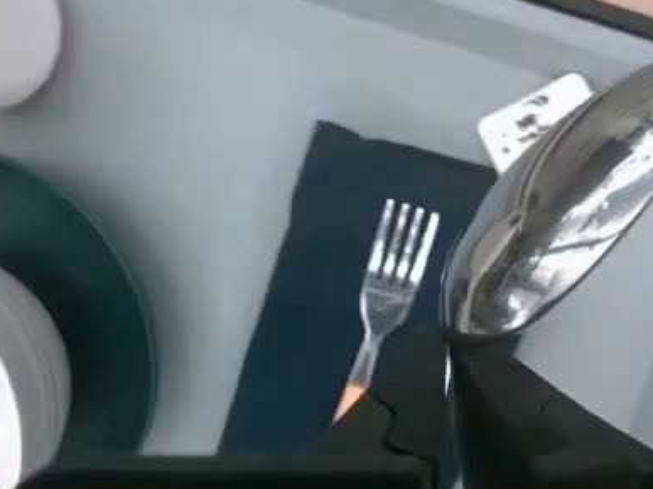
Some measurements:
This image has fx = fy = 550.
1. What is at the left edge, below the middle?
It is a round white item sitting on a dark green plate-like disc.
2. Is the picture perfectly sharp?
No, the picture looks somewhat soft and blurry.
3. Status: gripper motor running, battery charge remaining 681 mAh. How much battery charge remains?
The remaining battery charge is 681 mAh.
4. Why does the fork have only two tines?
It actually has four tines, not two.
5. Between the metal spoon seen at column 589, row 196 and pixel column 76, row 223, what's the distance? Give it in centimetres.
25.8 cm
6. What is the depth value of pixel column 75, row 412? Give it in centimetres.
30.2 cm
